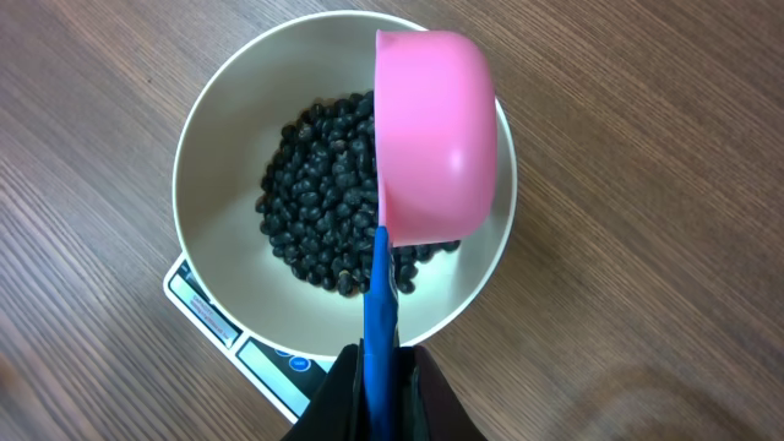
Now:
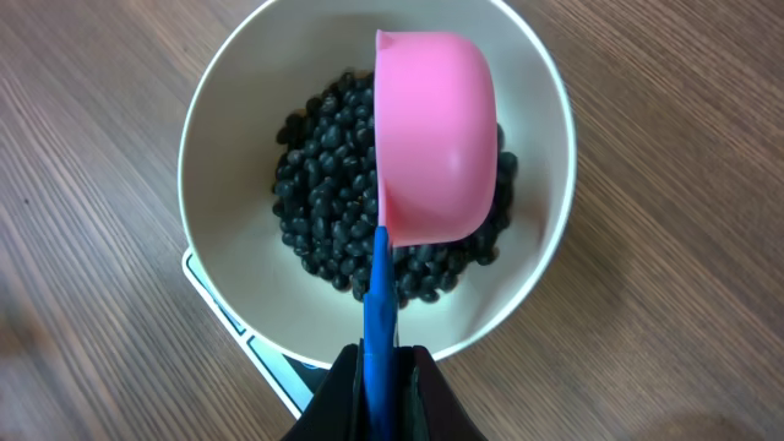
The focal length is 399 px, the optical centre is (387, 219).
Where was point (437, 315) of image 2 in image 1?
[413, 305]
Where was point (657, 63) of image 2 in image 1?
[574, 81]
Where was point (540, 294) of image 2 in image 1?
[498, 282]
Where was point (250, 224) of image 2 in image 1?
[237, 242]
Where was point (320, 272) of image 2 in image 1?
[309, 277]
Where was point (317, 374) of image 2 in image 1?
[309, 375]
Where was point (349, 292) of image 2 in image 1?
[337, 291]
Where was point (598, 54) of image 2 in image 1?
[527, 75]
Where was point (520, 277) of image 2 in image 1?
[481, 265]
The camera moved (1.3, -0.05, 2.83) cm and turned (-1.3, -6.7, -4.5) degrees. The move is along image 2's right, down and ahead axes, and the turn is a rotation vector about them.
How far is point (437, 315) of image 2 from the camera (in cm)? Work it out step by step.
Match in image 1: (413, 305)
Lens distortion: small
Without the rotation = (413, 305) rotated by (1.3, 6.7, 4.5) degrees = (454, 300)
Shift in x = 454 - 437 = 17 px
Pixels from centre = 454 - 387 = 67 px
Depth = (focal length * move right - pixels from centre * move ahead) / shift = (399 * 1.3 - 67 * 2.83) / 17 = (518.7 - 189.61) / 17 = 329.09 / 17 = 19.4 cm
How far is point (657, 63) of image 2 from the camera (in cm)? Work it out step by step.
Match in image 1: (574, 81)
Lens distortion: small
Without the rotation = (574, 81) rotated by (1.3, 6.7, 4.5) degrees = (648, 79)
Shift in y = 79 - 63 = 16 px
Pixels from centre = 79 - 219 = -140 px
Depth = (focal length * move down - pixels from centre * move ahead) / shift = (399 * (-0.05) - (-140) * 2.83) / 16 = (-19.95 - (-396.2)) / 16 = 376.25 / 16 = 23.5 cm
